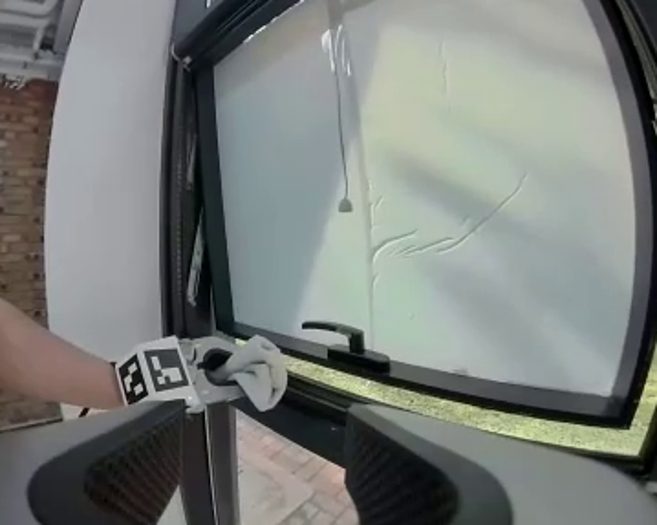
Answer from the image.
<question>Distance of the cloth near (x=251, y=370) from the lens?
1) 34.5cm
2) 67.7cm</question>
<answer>1</answer>
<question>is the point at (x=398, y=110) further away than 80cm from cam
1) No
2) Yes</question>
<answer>1</answer>
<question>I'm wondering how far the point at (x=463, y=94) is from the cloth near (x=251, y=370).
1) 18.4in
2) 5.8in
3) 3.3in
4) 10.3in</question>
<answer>1</answer>
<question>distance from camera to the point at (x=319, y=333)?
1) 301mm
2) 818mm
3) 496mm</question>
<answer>3</answer>
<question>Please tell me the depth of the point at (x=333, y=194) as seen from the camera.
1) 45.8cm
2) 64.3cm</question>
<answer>1</answer>
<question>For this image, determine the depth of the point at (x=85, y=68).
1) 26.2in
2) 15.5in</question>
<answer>2</answer>
